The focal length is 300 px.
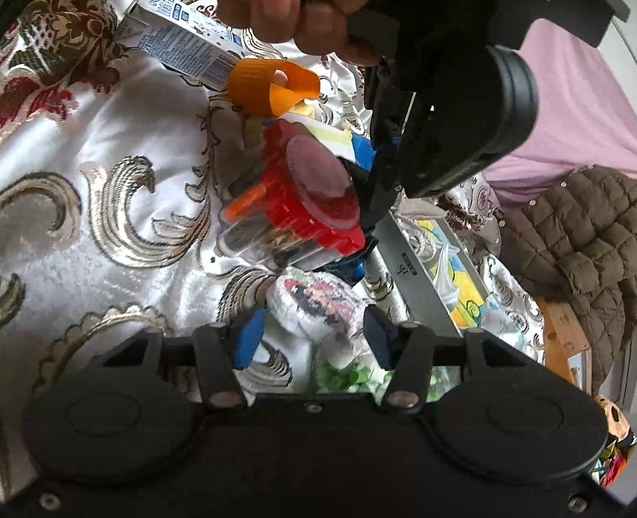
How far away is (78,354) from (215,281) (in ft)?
0.28

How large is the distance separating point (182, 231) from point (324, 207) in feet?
0.27

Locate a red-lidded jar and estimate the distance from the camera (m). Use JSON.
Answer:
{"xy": [314, 198], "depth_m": 0.169}

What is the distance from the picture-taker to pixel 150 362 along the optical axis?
6.9cm

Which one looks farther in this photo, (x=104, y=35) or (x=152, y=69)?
(x=152, y=69)

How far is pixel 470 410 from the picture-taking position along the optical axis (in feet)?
0.16

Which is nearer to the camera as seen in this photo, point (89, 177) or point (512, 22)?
point (512, 22)

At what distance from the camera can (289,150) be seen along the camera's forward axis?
0.556 ft

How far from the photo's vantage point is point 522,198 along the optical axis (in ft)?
3.28

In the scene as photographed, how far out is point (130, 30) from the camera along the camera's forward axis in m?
0.14

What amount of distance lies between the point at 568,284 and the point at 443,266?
0.58m

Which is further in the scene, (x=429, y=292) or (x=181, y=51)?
(x=429, y=292)

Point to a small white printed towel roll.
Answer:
[314,303]

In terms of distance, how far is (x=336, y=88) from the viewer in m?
0.46

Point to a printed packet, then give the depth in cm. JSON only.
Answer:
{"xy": [185, 38], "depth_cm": 16.5}

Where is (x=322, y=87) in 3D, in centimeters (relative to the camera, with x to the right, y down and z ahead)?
(0.6, -26.8, 41.6)

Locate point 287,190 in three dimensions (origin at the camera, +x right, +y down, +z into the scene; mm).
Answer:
(-17, -37, 159)

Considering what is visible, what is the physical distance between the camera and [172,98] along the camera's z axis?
0.545ft

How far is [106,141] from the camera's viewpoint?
0.11 metres

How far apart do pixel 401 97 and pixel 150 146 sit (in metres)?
0.14

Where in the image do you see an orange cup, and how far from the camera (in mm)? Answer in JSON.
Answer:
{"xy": [274, 89], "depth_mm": 217}
